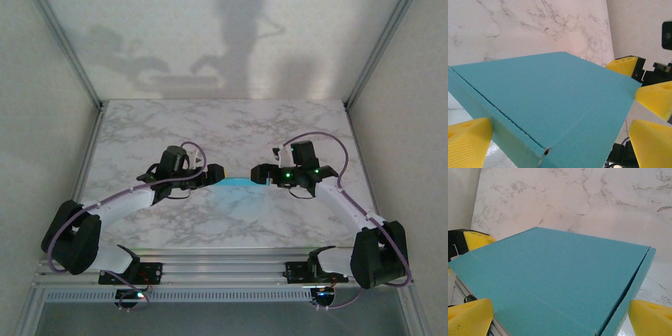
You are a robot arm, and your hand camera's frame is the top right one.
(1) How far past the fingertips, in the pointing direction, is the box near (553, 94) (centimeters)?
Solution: 3.0
